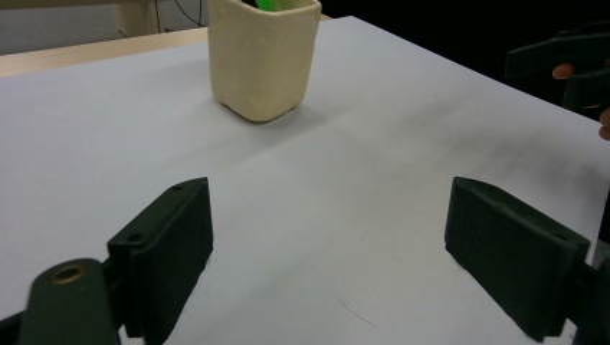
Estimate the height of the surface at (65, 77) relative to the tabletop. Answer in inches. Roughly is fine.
0 in
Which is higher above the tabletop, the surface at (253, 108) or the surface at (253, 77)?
the surface at (253, 77)
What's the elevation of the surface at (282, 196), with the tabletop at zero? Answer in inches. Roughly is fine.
0 in
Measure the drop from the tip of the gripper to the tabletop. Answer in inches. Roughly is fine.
4 in
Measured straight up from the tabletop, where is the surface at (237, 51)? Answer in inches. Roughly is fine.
3 in
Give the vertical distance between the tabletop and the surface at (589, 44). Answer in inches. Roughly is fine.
5 in
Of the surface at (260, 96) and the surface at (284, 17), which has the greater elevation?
the surface at (284, 17)
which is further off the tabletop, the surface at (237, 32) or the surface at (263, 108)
the surface at (237, 32)
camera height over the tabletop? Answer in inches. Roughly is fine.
7 in
